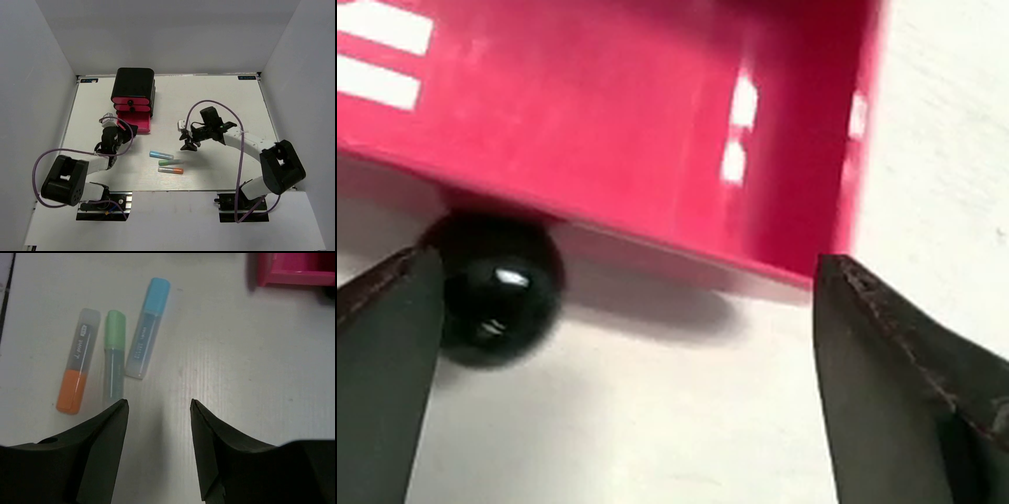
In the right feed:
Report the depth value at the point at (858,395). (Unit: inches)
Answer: 4.6
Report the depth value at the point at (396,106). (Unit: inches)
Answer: 7.3
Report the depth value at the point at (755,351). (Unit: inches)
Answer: 9.9
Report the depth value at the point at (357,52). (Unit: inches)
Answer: 7.1
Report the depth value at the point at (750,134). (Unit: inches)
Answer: 9.5
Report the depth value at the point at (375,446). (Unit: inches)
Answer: 4.7
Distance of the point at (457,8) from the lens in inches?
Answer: 7.6
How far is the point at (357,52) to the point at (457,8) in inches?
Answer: 1.0
